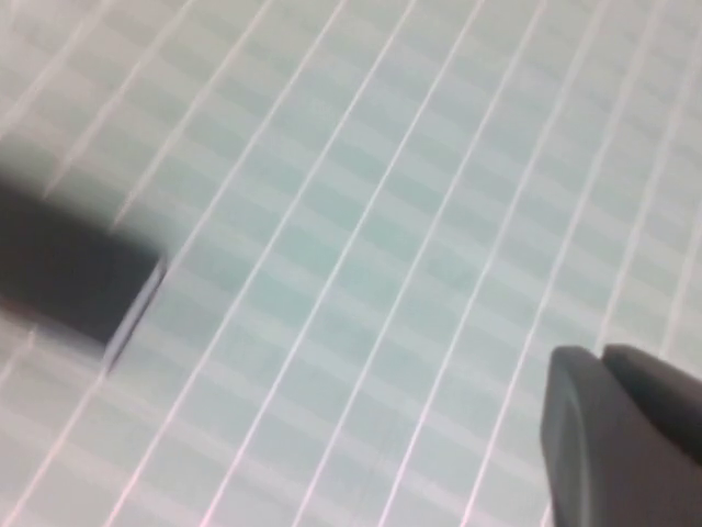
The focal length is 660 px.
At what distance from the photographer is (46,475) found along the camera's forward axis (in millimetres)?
383

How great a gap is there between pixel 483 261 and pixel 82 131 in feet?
0.97

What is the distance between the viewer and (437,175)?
50.4 cm

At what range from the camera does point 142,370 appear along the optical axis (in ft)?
1.36

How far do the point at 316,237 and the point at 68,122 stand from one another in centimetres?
18.7

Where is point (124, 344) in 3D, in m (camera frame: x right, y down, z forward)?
(-0.139, 0.041, 0.415)

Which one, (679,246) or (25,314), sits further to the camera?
(679,246)

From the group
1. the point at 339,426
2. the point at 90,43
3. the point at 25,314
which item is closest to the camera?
the point at 25,314

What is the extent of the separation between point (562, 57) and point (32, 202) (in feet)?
1.40

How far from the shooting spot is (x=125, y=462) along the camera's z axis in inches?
15.48

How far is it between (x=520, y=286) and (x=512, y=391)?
79mm

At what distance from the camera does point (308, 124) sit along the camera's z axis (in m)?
0.50

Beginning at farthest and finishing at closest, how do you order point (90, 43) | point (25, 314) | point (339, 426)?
point (90, 43), point (339, 426), point (25, 314)

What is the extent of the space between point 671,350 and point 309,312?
0.27m

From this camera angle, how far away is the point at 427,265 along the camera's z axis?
478 millimetres

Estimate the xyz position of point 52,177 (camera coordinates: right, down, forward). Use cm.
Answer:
(-19.7, -6.7, 44.6)

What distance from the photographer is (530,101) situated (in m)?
0.54

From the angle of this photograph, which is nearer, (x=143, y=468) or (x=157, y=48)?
(x=143, y=468)

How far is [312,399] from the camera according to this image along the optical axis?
42.8cm

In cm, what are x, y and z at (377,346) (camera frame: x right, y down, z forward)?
(2.0, 4.6, 44.9)

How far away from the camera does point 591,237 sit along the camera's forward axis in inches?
20.12

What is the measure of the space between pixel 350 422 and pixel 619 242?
0.25 m

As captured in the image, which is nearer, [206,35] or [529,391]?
[529,391]
